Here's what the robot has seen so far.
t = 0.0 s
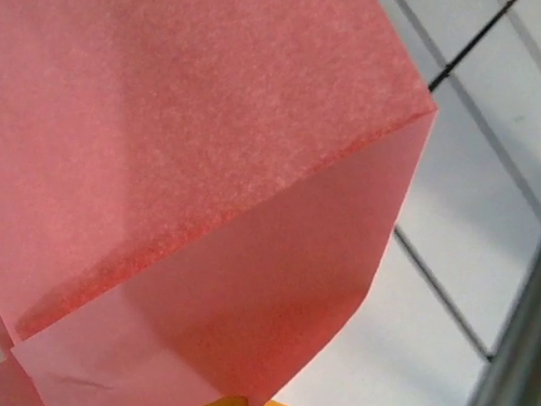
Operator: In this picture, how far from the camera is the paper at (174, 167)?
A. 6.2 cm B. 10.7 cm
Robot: B. 10.7 cm
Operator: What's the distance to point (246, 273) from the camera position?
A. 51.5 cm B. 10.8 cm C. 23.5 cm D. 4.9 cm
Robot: B. 10.8 cm
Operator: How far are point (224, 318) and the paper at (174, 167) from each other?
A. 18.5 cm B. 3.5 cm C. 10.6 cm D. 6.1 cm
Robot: B. 3.5 cm
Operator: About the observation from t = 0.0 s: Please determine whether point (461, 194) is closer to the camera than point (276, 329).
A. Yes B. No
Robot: B. No
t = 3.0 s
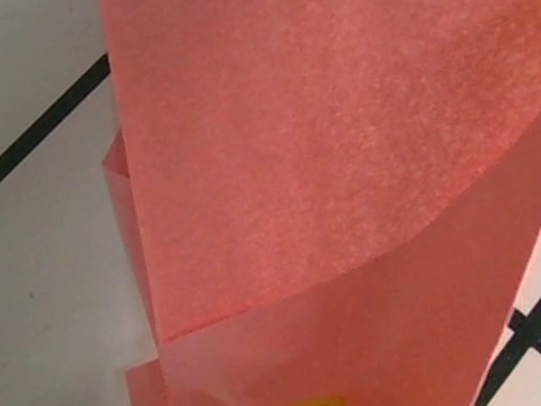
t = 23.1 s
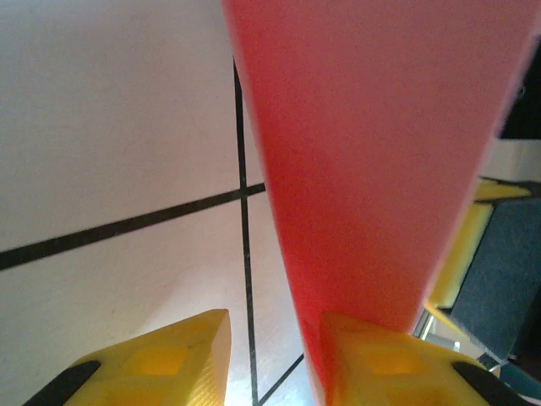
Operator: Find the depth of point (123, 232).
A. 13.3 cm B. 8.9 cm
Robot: B. 8.9 cm
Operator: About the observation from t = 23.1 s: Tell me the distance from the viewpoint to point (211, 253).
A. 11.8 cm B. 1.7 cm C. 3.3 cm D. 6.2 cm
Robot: A. 11.8 cm
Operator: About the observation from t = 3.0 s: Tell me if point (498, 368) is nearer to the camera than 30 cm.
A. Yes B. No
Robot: A. Yes
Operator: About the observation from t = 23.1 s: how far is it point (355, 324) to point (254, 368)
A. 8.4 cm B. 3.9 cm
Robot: A. 8.4 cm
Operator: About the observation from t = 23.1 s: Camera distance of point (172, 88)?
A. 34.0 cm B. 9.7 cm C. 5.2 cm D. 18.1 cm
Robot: B. 9.7 cm
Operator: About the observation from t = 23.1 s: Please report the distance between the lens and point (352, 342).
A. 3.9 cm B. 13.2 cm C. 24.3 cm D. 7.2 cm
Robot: D. 7.2 cm
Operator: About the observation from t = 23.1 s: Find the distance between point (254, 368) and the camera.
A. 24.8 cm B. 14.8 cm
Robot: B. 14.8 cm
